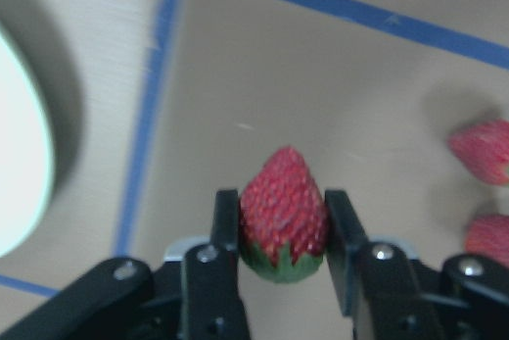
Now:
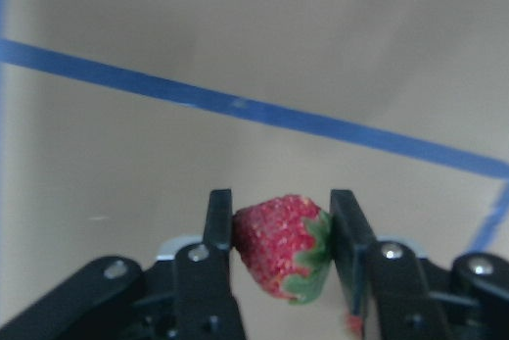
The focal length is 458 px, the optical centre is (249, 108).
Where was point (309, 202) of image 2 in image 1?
moved
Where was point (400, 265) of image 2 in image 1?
on the gripper
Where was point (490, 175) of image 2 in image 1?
out of view
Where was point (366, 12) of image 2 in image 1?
out of view
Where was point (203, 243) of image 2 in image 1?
on the gripper
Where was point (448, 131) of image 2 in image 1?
out of view
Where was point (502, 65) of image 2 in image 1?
out of view
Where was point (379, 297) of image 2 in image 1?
on the gripper
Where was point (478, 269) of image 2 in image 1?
on the gripper
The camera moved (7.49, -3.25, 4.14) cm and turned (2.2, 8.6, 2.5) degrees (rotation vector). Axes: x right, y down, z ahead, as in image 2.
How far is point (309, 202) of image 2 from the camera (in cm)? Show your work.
In image 1: it moved, so can't triangulate
Depth by eye ≈ 14.3 cm
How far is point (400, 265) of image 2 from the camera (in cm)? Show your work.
In image 1: it moves with the camera, so can't triangulate
Depth by eye ≈ 10.6 cm
